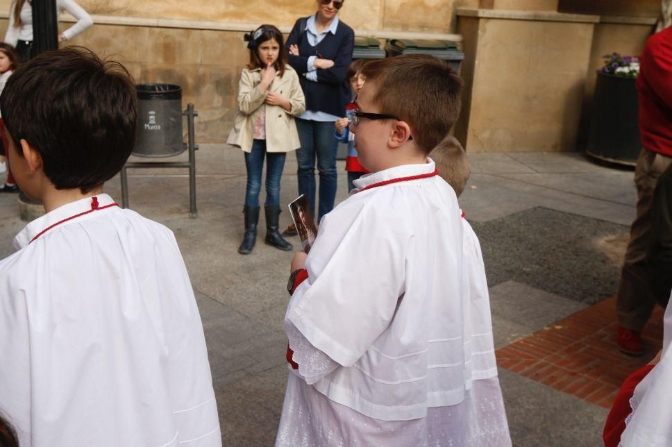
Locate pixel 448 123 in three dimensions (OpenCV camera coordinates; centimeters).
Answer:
(35, -31, 250)

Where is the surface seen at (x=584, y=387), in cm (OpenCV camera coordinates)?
(133, 88, 436)

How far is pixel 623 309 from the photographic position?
15.9 feet

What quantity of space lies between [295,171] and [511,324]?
4.22 m

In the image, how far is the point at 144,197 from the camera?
754cm

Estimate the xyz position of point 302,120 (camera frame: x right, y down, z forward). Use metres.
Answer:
(-0.26, -0.80, 6.30)

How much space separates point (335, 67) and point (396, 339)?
4286 mm

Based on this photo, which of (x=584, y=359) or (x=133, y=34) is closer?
(x=584, y=359)

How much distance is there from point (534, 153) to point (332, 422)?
8802 mm

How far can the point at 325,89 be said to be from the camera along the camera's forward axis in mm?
6309

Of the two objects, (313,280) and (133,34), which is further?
(133,34)

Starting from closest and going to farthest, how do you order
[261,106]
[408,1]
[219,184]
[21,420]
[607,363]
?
[21,420]
[607,363]
[261,106]
[219,184]
[408,1]

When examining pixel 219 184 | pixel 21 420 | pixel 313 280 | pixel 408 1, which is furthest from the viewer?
pixel 408 1

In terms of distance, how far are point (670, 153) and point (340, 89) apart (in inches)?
103

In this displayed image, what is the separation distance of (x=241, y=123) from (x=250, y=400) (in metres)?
2.58

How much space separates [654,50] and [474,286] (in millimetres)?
2473

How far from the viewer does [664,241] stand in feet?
12.9

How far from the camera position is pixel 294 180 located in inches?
333

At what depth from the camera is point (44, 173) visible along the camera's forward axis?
75.8 inches

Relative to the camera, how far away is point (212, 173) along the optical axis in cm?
859

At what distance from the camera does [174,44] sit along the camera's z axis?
966 centimetres

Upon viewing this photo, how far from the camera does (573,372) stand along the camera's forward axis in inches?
179

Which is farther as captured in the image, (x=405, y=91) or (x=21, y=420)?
(x=405, y=91)
